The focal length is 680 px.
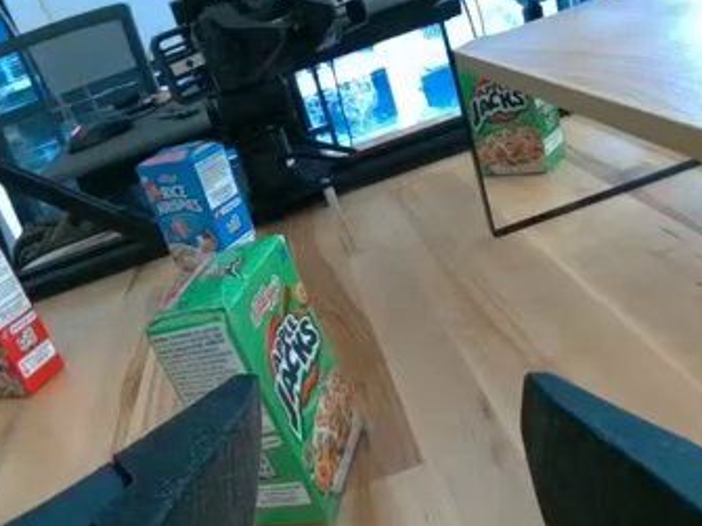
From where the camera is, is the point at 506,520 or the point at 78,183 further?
the point at 78,183

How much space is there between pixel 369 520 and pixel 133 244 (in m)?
0.54

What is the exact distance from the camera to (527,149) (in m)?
0.63

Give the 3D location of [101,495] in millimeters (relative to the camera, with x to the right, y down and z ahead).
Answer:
(-24, 23, 65)

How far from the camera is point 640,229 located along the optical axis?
0.48 m

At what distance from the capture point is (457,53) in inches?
18.64

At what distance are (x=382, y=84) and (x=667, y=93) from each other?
7.991ft

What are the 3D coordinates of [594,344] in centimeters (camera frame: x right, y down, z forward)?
(13.5, 4.6, 37.9)

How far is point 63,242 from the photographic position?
2.957 ft

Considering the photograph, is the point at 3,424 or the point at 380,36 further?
the point at 380,36

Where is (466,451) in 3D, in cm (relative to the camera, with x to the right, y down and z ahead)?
(5.7, 9.3, 33.4)

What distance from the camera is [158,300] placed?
25.00 inches

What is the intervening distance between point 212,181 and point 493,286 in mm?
254

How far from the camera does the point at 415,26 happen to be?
3.637 feet

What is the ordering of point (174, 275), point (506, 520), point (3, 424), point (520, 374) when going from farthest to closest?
1. point (174, 275)
2. point (3, 424)
3. point (520, 374)
4. point (506, 520)

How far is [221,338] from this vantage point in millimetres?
268

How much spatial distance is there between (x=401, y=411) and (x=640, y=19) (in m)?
0.25

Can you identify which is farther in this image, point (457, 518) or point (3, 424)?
point (3, 424)

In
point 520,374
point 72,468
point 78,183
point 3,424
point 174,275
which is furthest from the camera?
point 78,183

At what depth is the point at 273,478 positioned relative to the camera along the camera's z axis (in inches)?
12.11

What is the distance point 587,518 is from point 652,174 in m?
0.53

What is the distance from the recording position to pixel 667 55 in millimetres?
304

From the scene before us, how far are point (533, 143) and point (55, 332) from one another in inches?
18.96
